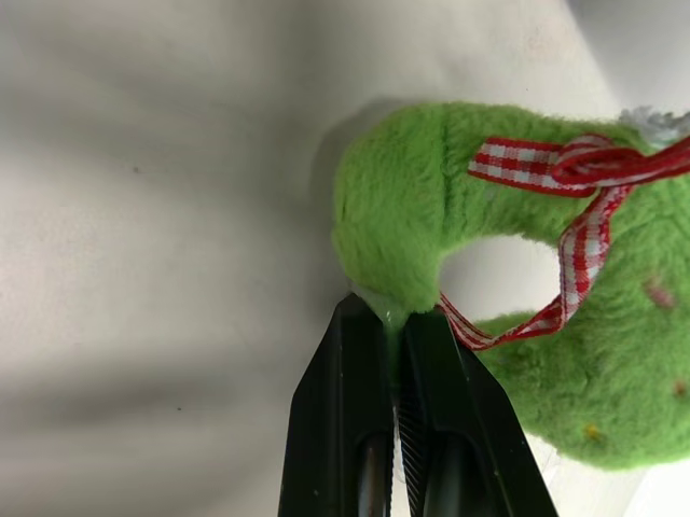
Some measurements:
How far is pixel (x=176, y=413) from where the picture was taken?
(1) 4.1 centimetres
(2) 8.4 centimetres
2
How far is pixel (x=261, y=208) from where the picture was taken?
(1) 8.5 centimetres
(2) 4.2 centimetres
1
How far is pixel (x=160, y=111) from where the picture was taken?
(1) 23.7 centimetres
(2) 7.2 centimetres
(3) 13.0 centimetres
2
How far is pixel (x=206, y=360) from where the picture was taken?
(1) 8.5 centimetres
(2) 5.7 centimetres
1
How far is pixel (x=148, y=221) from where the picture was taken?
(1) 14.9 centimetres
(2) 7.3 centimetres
2
